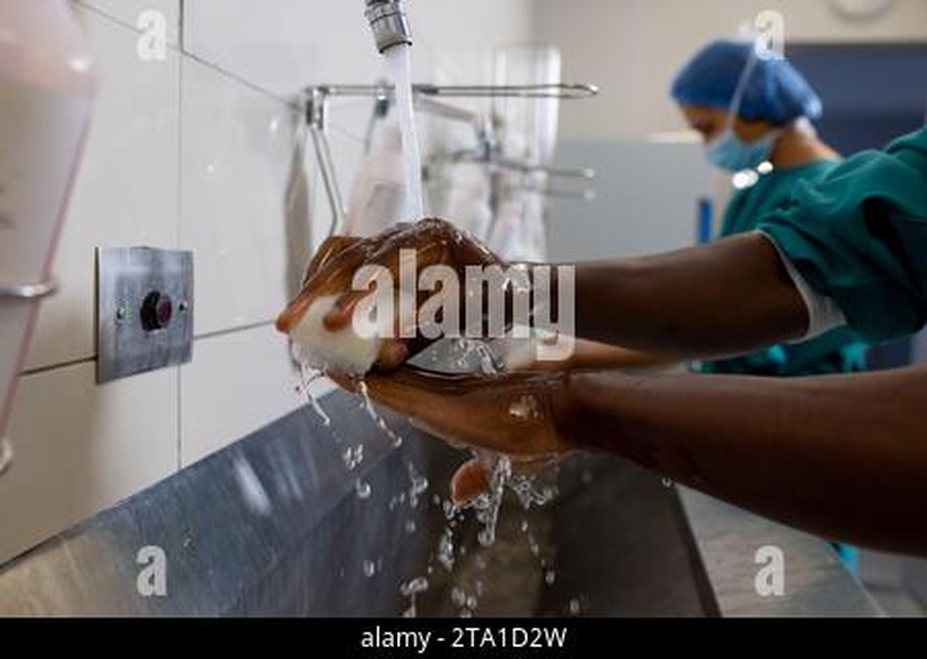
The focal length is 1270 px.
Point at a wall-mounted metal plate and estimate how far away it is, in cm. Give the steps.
Pixel: (143, 309)
Endpoints: (132, 373), (153, 250)
Span in pixels = √((153 − 132)² + (373 − 250)²) = 125 px
Real span ≈ 11.8 cm
Distance = focal length × real span ÷ span in pixels = 1270 × 11.8 ÷ 125 = 119.9 cm
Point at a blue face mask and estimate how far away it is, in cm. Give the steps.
Pixel: (740, 151)
Endpoints: (707, 155), (775, 145)
Span in pixels = √((775 − 707)² + (155 − 145)²) = 69 px
Real span ≈ 12.7 cm
Distance = focal length × real span ÷ span in pixels = 1270 × 12.7 ÷ 69 = 233.8 cm
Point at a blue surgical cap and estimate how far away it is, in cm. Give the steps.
Pixel: (759, 89)
Endpoints: (682, 71), (820, 103)
Span in pixels = √((820 − 682)² + (103 − 71)²) = 142 px
Real span ≈ 25.6 cm
Distance = focal length × real span ÷ span in pixels = 1270 × 25.6 ÷ 142 = 229.0 cm
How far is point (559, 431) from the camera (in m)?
1.086
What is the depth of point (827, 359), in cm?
206.6
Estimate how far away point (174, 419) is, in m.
1.269
